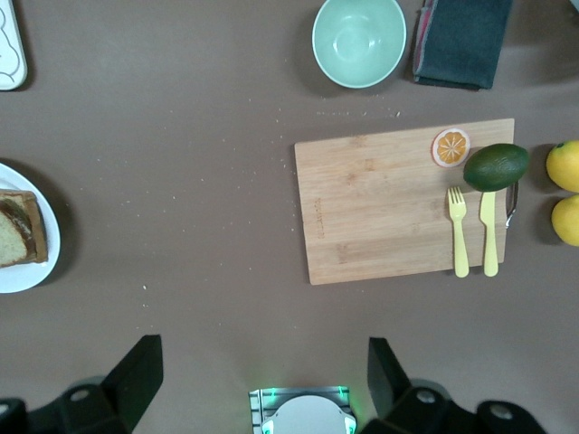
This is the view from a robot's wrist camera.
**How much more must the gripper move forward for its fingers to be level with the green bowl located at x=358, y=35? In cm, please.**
For the fingertips to be even with the green bowl located at x=358, y=35, the arm must advance 34.3 cm.

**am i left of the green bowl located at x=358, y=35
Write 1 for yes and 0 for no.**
1

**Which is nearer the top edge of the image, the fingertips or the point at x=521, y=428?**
The fingertips are closer to the top edge than the point at x=521, y=428.

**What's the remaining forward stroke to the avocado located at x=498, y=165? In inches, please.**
The approach depth from the fingertips to the avocado located at x=498, y=165 is about 12.6 in.

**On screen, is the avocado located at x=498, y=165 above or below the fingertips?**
In the image, the avocado located at x=498, y=165 is above the fingertips.

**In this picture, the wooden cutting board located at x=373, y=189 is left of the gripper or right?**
The wooden cutting board located at x=373, y=189 lies to the gripper's right.

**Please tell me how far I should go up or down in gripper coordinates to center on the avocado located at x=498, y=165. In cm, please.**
For the arm to point straight at the avocado located at x=498, y=165, its up/down shift in gripper coordinates is 9.6 cm up.

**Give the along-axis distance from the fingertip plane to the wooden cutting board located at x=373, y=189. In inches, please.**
Looking down the gripper's axis, the fingertips are behind the wooden cutting board located at x=373, y=189 by 15.1 in.

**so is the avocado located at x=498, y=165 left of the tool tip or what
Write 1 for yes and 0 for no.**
0

